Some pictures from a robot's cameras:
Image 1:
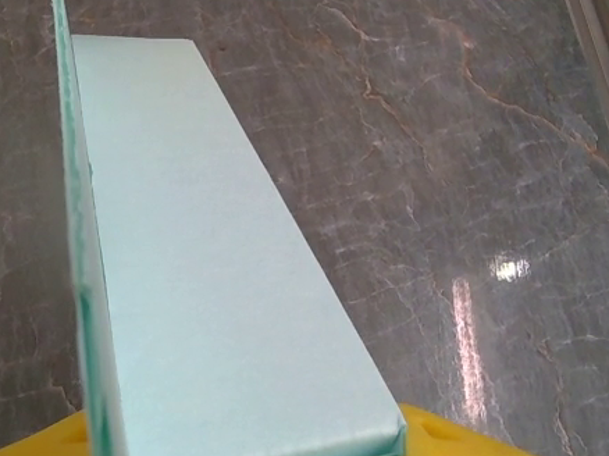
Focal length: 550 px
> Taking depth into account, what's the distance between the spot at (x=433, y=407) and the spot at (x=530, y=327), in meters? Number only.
0.064
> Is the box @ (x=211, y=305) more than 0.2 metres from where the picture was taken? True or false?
false
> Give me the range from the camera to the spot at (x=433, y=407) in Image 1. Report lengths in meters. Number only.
0.240
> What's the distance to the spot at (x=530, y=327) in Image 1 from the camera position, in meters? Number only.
0.266
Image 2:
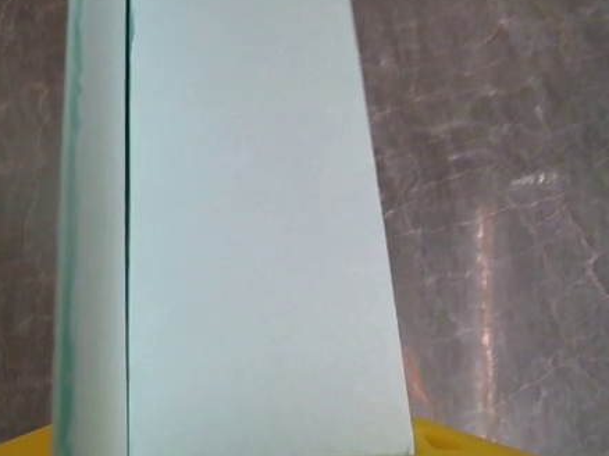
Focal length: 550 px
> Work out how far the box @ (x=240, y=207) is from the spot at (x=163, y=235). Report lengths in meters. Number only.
0.011
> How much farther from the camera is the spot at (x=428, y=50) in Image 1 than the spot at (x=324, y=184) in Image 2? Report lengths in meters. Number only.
0.266
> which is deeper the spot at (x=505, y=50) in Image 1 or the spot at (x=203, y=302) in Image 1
spot at (x=505, y=50) in Image 1
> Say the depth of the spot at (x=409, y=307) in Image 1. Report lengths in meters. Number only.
0.261
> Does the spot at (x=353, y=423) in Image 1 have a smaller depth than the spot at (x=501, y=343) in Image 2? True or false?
true
